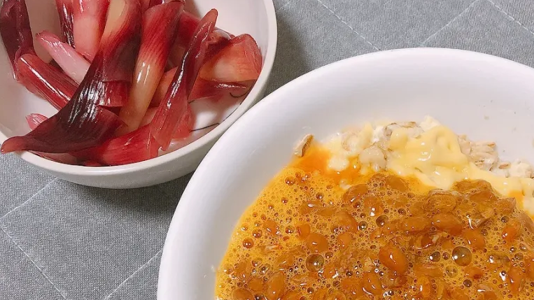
In this image, the depth of the red pickled vegetable located at (123, 68) is roughly 277 millimeters.
